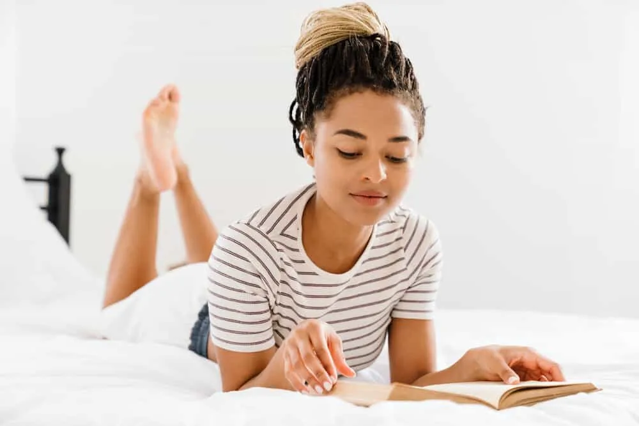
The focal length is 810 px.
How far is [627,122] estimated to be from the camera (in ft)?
9.86

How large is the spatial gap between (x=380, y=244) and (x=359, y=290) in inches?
3.2

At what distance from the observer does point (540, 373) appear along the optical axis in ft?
3.65

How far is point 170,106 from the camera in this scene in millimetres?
2053

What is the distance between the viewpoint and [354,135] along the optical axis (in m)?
1.09

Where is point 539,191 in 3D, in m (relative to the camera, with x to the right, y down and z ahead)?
(0.83, -0.08, 3.06)

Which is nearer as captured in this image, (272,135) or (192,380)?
(192,380)

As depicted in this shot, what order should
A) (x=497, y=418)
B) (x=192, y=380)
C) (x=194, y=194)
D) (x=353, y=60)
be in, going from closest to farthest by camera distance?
(x=497, y=418)
(x=353, y=60)
(x=192, y=380)
(x=194, y=194)

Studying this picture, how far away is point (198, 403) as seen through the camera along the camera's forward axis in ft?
3.42

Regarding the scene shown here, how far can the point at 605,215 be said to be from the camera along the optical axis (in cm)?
303

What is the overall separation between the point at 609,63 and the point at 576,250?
0.70 meters

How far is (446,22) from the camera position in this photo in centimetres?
307

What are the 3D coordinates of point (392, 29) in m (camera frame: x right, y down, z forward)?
(0.28, -0.71, 3.13)

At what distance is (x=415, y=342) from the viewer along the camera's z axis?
1327 millimetres

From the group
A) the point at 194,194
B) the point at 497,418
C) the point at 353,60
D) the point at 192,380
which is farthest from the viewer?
the point at 194,194

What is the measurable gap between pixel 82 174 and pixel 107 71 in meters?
0.42

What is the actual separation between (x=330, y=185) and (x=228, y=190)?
215 cm

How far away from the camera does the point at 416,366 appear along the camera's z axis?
4.31 feet

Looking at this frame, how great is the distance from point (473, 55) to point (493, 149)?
0.36m

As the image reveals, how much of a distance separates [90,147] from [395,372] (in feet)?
7.28

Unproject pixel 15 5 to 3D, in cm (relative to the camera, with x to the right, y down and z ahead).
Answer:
(-120, -82, 322)

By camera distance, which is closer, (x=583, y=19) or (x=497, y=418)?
(x=497, y=418)

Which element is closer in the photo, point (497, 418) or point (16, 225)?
point (497, 418)
